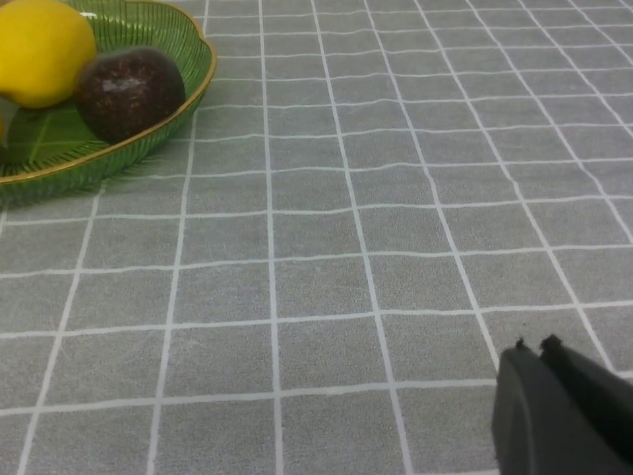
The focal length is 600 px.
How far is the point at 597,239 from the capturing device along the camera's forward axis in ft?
1.031

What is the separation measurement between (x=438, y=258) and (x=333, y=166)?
0.306 feet

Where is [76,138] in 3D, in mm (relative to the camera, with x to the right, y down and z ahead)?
(-152, -62, 378)

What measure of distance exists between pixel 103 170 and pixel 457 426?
0.221 metres

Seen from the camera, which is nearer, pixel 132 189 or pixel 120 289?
pixel 120 289

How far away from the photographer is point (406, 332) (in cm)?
26.7

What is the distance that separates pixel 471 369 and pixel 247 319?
0.328ft

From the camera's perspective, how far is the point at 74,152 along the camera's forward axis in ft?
1.201

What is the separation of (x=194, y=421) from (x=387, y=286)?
0.110 m

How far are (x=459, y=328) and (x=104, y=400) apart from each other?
155mm

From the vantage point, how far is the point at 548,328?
0.889ft

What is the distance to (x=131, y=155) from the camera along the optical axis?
33.0cm

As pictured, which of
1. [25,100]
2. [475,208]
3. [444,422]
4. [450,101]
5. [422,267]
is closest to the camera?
[444,422]

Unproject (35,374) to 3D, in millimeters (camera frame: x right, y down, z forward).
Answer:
(-117, 57, 248)

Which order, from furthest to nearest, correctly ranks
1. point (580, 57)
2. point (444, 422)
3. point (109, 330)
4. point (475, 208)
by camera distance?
point (580, 57) → point (475, 208) → point (109, 330) → point (444, 422)

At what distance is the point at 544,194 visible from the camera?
34.1cm

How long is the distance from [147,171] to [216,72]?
12.7 centimetres

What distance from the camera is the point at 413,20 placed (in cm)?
51.5

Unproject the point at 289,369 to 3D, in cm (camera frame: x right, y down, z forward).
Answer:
(-1.1, 5.6, 25.1)

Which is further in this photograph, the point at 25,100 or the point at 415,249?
the point at 25,100

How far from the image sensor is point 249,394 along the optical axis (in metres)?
0.242

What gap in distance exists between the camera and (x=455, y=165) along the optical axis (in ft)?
1.185

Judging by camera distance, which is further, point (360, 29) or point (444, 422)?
point (360, 29)
